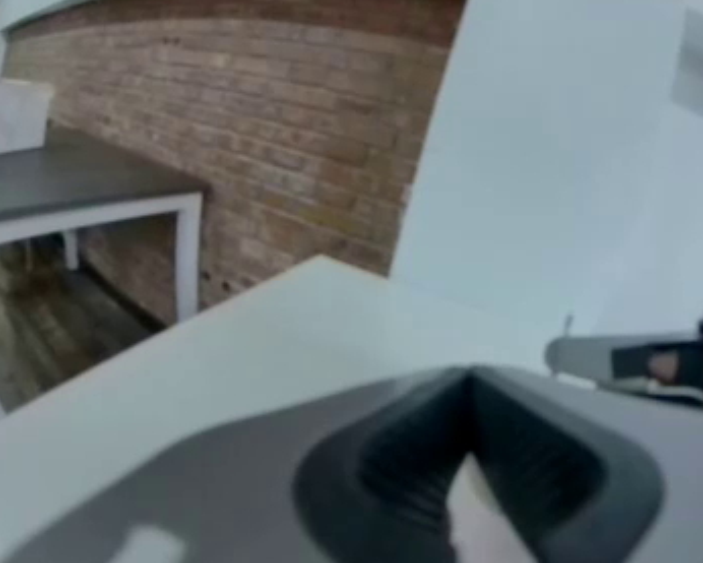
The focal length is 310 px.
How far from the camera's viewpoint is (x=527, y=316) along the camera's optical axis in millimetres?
503

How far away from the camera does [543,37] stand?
1.079 feet

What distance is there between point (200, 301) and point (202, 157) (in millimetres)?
497

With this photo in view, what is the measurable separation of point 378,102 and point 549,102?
425mm

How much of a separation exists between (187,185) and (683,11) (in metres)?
1.311

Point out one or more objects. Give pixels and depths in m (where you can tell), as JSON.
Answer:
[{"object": "white bin", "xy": [1, 112]}, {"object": "brick wall", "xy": [281, 124], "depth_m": 0.801}]

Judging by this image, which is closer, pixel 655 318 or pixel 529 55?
pixel 529 55

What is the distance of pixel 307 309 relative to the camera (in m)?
0.462

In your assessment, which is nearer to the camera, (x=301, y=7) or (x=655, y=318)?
(x=655, y=318)

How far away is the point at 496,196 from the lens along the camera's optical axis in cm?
45.6

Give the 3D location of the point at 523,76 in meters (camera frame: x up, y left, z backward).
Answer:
(0.335, -0.262, -0.368)

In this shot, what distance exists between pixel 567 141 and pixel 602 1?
0.909 feet

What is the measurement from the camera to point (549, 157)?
395mm

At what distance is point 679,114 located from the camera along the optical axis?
0.348 m

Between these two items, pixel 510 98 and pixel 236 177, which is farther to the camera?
pixel 236 177

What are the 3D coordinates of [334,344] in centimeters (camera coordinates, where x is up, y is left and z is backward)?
(-7.9, 2.3, -40.7)

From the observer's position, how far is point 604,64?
296 millimetres

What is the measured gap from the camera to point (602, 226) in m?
0.391
